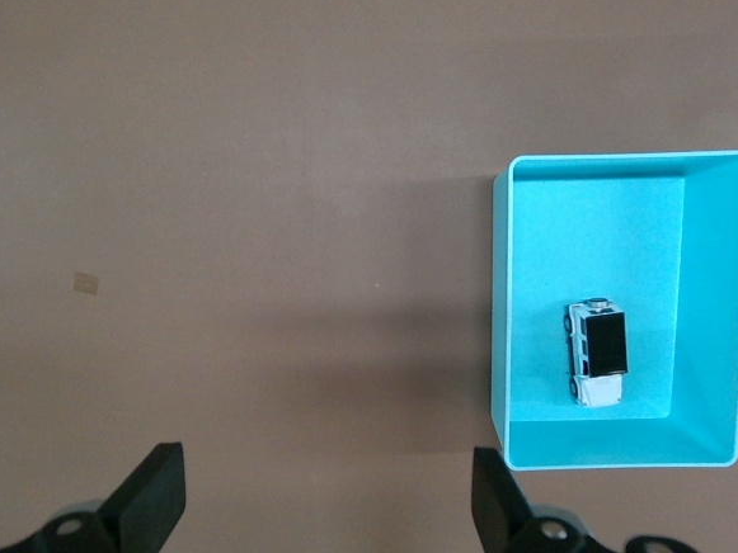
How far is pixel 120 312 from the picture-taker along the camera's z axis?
59.7 cm

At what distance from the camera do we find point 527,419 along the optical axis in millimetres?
606

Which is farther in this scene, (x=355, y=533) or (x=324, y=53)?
(x=355, y=533)

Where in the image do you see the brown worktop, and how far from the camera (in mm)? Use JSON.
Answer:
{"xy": [236, 165], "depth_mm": 574}

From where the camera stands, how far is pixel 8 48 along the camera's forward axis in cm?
56.1

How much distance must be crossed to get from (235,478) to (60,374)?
25.6 cm

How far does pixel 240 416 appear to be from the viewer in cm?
61.1

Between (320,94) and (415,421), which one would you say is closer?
(320,94)

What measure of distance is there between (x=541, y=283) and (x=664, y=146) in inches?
8.23

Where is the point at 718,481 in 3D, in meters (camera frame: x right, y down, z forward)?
(0.440, 0.259, 0.615)

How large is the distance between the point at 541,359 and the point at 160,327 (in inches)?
18.40

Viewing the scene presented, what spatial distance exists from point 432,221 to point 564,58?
0.768 feet

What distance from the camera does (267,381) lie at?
605 millimetres

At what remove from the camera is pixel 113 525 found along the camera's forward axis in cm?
11.2

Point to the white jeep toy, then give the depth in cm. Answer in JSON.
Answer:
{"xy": [597, 354], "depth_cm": 54.4}

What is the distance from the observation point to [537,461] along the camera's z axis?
0.51m

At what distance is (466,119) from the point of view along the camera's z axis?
564 mm

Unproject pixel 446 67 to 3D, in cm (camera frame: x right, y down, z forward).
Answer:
(8.8, -23.7, 55.7)
